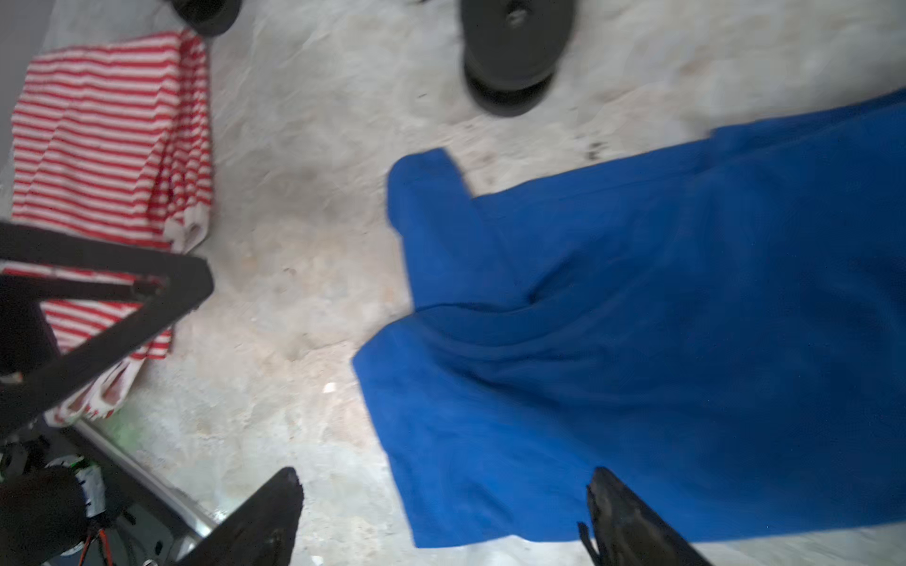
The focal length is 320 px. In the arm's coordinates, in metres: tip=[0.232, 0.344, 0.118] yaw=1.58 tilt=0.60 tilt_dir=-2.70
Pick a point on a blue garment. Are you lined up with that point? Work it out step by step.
Blue garment: at (656, 323)
Spot straight below the gripper: (478, 407)
Offset right in the picture ≈ 0.097 m
Offset up in the picture ≈ 0.046 m
Picture right, in the arm's axes = (cos(yaw), sin(yaw)) = (cos(1.58), sin(1.58)) = (-0.009, 1.000)
Picture up, in the arm's axes = (-sin(yaw), cos(yaw)) = (-1.000, -0.009)
Move = offset right * picture right + offset up * picture up = 0.097 * (-0.009, 1.000) + 0.046 * (-1.000, -0.009) = (-0.047, 0.097) m
Target = tip + move = (0.232, 0.344) + (-0.047, 0.097) = (0.185, 0.441) m
Distance to move = sqrt((-0.047)^2 + 0.097^2) = 0.108 m
Lined up (within 0.02 m)? 0.108 >= 0.02, so no
